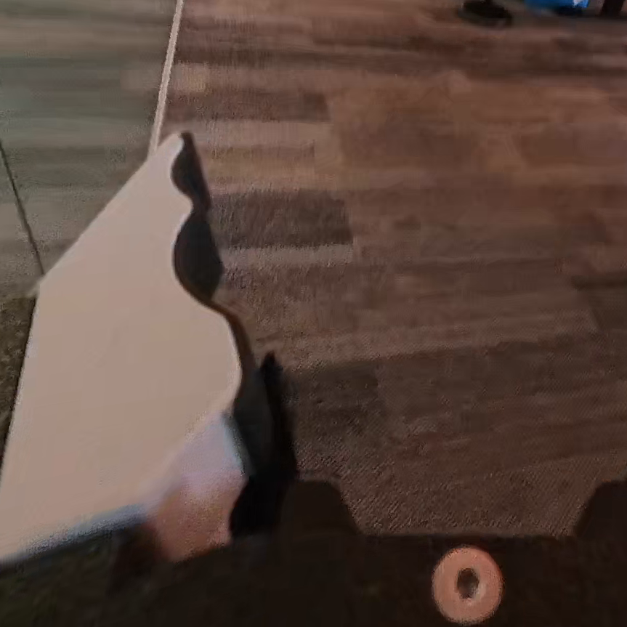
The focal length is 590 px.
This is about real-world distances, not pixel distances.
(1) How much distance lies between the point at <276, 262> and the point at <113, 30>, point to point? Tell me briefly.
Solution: approx 1.16 m
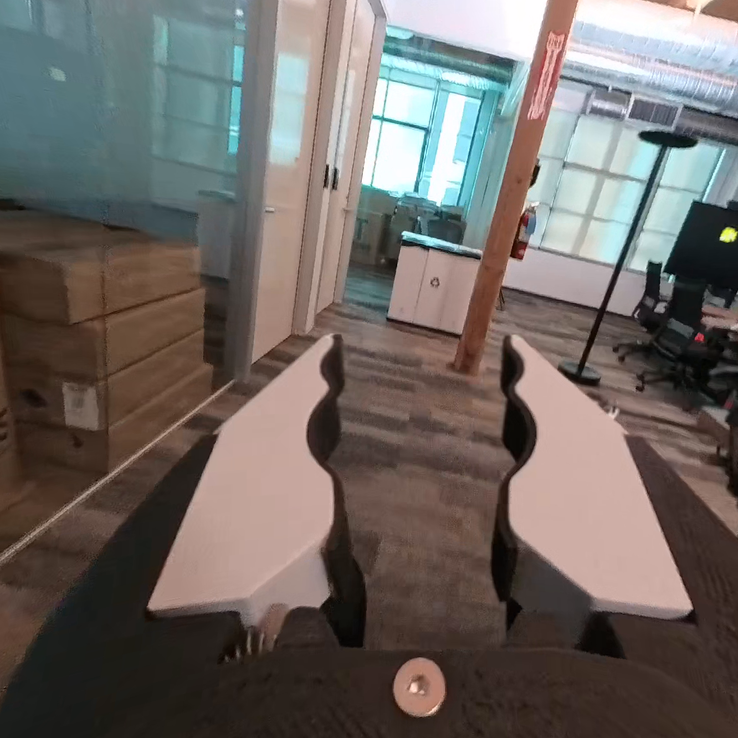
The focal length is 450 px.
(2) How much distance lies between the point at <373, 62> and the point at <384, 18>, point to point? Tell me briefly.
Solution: approx 0.32 m
